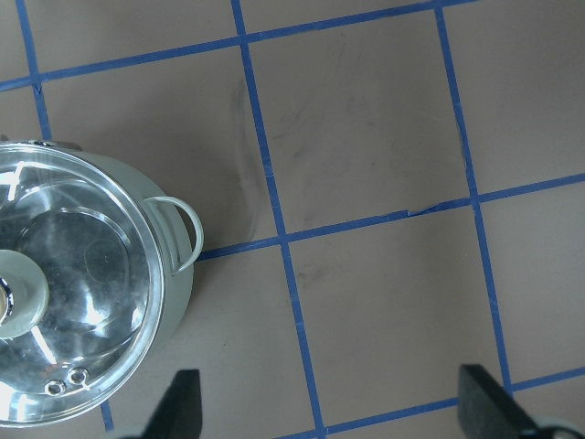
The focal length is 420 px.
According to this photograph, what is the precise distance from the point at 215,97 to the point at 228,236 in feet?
0.538

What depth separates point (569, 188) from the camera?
1.711ft

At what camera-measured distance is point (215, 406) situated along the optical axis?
1.657 ft

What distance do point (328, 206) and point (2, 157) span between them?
0.328 m

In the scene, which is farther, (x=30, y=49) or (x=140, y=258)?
(x=30, y=49)

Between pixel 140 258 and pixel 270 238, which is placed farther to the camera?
pixel 270 238

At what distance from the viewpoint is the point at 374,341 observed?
51.3 cm

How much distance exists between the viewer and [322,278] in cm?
50.8

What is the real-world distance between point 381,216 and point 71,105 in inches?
15.13

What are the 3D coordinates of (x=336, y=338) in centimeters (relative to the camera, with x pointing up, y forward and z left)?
(-14.8, 51.1, -4.7)

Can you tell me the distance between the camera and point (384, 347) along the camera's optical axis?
1.687 ft

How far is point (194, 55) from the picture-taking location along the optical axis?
19.36 inches

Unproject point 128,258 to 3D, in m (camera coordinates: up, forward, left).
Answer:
(-0.042, 0.423, 0.170)

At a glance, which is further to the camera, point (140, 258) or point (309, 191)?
point (309, 191)

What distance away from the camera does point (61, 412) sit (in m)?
0.368

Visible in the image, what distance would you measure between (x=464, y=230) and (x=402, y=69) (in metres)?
0.209

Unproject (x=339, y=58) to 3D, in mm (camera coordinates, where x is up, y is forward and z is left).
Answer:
(187, 501, -49)

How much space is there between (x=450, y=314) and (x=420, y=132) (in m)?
0.225

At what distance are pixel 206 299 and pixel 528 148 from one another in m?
0.432

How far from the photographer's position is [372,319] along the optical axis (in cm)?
51.2

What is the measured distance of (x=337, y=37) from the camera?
1.642ft
